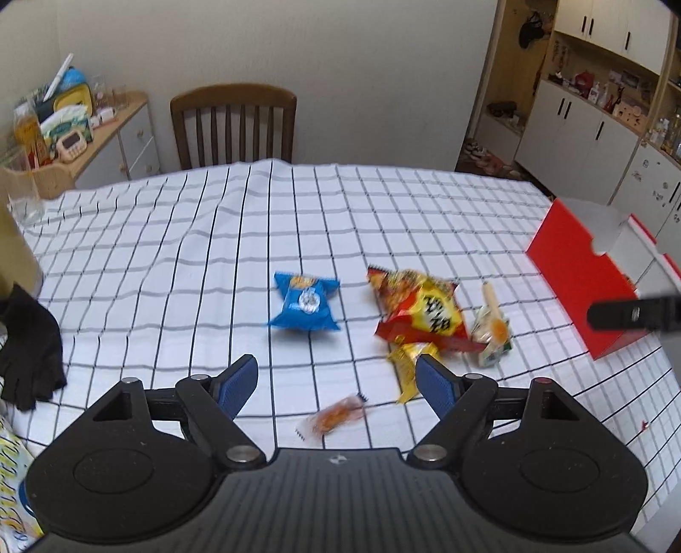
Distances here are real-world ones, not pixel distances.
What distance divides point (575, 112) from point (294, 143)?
1989 millimetres

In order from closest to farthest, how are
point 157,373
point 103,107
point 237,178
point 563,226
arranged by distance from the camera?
point 157,373
point 563,226
point 237,178
point 103,107

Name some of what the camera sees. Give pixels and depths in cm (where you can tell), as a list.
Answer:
- wooden chair (234, 96): 88.2 cm
- black glove (30, 349)
- green round pack (494, 336): 28.1 cm
- small yellow packet (409, 366)
- blue packet (305, 302): 27.9 cm
- small orange sachet (336, 415): 24.1 cm

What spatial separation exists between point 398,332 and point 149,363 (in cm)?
23.2

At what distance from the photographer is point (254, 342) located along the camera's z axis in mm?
291

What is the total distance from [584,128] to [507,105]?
103.7 cm

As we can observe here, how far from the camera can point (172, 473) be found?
48 mm

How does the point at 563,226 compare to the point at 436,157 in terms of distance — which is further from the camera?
the point at 436,157

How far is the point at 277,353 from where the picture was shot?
0.29 meters

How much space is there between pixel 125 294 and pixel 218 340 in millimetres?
137

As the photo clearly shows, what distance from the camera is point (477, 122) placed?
8.584 feet

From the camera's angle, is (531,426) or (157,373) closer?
(531,426)

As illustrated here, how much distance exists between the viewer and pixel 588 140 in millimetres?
1476

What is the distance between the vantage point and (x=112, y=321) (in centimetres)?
28.1

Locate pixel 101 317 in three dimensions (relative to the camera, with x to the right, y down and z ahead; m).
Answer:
(-0.262, 0.038, 0.282)

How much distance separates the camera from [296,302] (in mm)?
280

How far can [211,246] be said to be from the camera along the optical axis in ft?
1.23

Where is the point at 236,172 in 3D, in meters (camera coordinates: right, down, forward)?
(-0.166, -0.184, 0.486)
